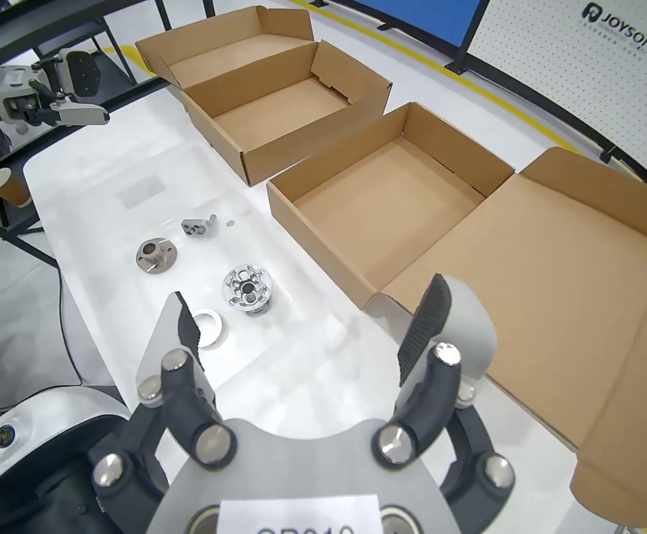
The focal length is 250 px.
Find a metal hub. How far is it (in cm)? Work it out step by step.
Position in the image: (248, 284)
Opposite edges: (242, 311), (252, 265)
Size in the image = √((252 - 242)² + (311 - 265)²) = 47 px
Physical size ≈ 6.0 cm
Distance from the camera = focal length × physical size / size in the image = 250 × 6.0 / 47 = 31.9 cm
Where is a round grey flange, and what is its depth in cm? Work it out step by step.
Position in the image: (155, 255)
Opposite edges: (136, 255), (176, 255)
Size in the image = 176 - 136 = 40 px
Physical size ≈ 5.1 cm
Distance from the camera = focal length × physical size / size in the image = 250 × 5.1 / 40 = 31.9 cm
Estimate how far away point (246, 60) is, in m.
0.448
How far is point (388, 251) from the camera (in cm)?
35.5
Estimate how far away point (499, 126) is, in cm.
58.2
